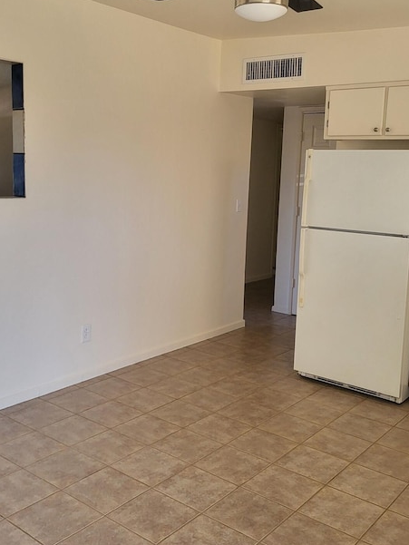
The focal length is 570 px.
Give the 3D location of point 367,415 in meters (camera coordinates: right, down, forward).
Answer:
(0.98, 0.86, 3.54)

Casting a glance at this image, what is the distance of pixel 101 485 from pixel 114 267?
5.47ft

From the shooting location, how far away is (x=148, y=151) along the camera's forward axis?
405 centimetres

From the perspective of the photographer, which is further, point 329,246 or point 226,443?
point 329,246

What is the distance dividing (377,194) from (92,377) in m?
2.23

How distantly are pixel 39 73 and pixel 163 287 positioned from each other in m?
1.84

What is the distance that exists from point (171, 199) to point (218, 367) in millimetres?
1307

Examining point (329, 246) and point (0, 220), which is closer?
point (0, 220)

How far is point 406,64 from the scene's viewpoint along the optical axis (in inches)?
149

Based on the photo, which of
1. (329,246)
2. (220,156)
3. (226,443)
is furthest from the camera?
(220,156)

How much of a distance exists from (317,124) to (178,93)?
187 centimetres

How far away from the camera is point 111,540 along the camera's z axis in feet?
7.38

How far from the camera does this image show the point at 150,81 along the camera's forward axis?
13.0 feet

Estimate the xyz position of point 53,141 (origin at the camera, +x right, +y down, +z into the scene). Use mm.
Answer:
(-923, -796, 3380)

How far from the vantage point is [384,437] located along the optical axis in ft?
10.7

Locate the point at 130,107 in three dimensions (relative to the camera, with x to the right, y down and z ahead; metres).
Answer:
(-0.51, -1.14, 3.85)

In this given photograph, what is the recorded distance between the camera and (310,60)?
4.10m

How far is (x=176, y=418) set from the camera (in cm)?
335

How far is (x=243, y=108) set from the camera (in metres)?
4.92

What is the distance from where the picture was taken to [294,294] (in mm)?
5902

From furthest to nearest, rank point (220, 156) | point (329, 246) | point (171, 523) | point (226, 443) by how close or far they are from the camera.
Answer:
point (220, 156), point (329, 246), point (226, 443), point (171, 523)

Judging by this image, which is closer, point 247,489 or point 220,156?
point 247,489

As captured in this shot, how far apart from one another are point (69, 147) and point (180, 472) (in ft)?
6.61
